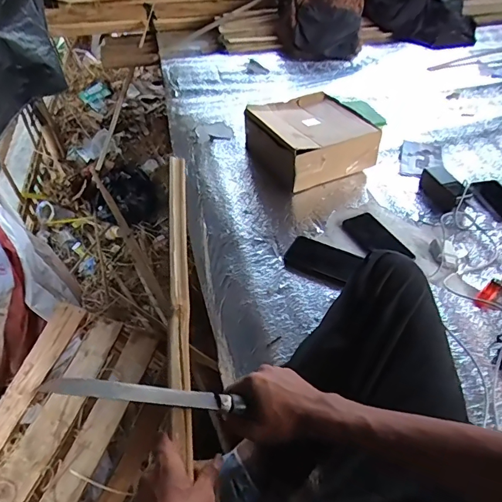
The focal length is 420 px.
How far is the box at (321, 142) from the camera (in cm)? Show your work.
Opposite edges: (245, 142), (380, 142)
True span ≈ 34.5 cm
Span in pixels = 380 - 245 = 135 px
Depth = focal length × true span / span in pixels = 420 × 34.5 / 135 = 107.3 cm
